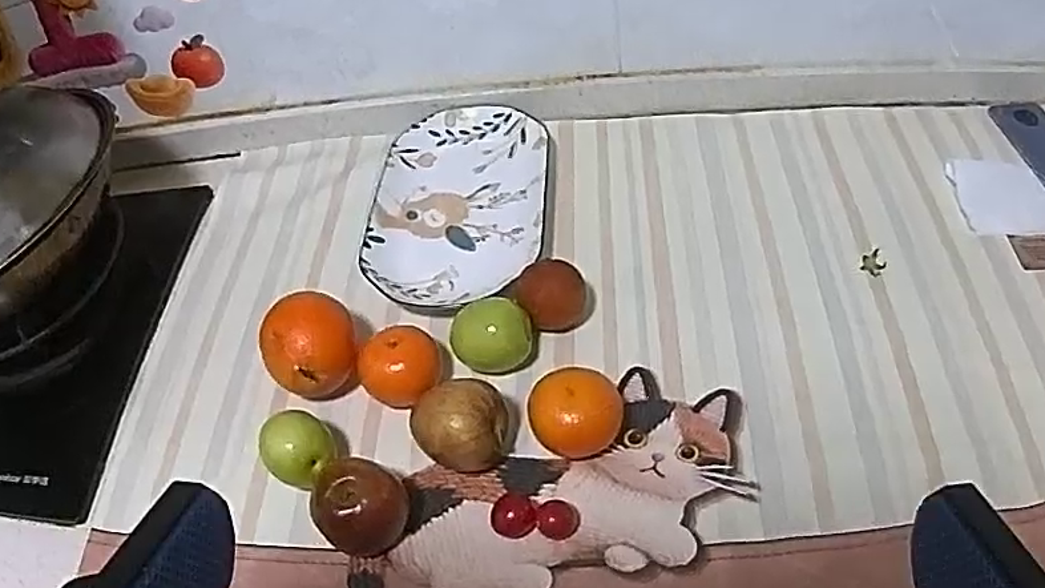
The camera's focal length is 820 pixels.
Q: Where in the image do you see a brown pear, and how far from the camera (in cm)?
A: (460, 423), 52.9 centimetres
